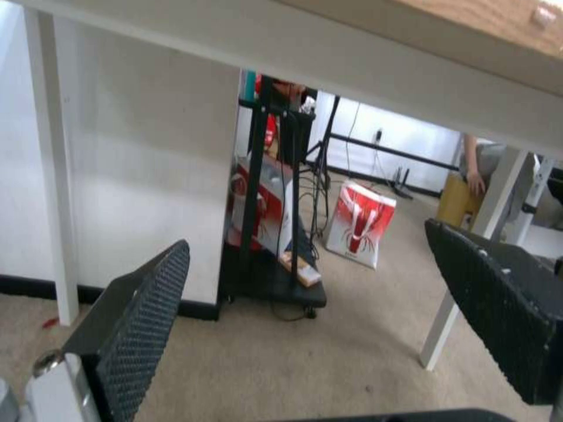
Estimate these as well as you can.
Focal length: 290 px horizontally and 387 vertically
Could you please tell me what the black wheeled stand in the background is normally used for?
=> It is normally used for holding items and moving them around on its wheels.
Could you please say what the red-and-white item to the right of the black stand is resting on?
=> It is resting on the beige floor.
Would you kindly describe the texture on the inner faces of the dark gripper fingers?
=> They have a fine, ridged or grid-like texture.
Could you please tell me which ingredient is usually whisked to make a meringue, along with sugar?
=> Egg whites
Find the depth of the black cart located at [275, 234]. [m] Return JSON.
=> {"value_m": 1.116}
